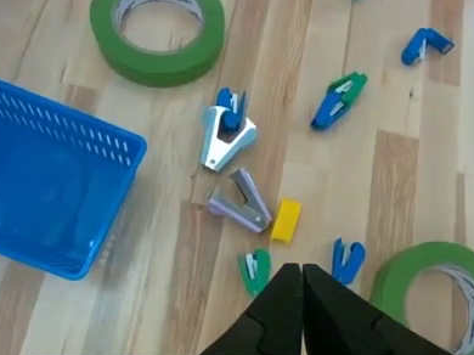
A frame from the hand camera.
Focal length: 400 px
the green tape roll at column 168, row 68 sideways correction ... 9.8 cm to the left
the purple staple remover lateral offset from the jaws ... 2.3 cm to the left
fingertip-to-blue basket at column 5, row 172 lateral offset ... 22.5 cm to the left
the green tape roll at column 168, row 68 vert. offset from the gripper axis, wrist cam ... 5.6 cm up
